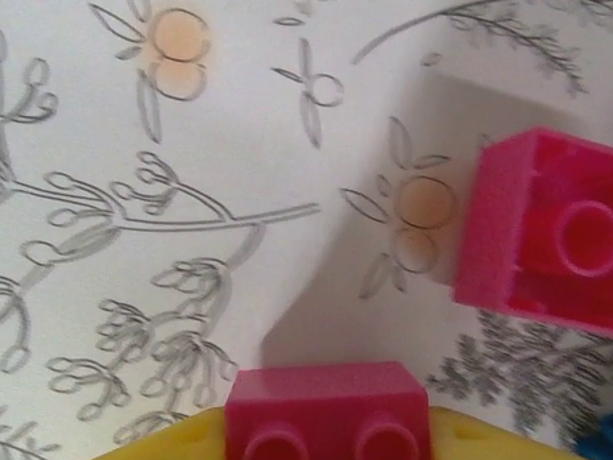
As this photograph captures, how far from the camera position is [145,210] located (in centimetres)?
9.6

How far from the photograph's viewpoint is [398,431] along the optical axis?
0.073 meters

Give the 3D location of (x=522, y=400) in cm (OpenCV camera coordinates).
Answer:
(4.6, 3.6, 10.6)

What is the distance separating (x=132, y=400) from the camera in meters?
0.094

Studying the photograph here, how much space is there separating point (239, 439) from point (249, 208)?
42mm

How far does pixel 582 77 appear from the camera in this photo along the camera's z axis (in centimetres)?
11.2

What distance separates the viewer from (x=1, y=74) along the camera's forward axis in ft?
0.308

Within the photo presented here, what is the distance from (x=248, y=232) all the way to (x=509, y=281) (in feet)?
0.157

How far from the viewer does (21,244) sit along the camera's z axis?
0.093 meters

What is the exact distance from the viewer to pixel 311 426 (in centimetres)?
7.6

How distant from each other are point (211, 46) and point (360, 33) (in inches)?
1.17

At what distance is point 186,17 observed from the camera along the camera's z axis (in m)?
0.099

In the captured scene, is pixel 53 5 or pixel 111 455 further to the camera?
pixel 53 5

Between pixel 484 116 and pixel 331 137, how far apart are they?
0.033 meters

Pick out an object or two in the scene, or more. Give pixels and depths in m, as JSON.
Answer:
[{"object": "magenta-pink lego", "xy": [328, 451], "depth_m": 0.075}]

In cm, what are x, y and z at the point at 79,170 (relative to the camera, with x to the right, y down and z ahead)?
(-4.1, -1.1, 9.5)
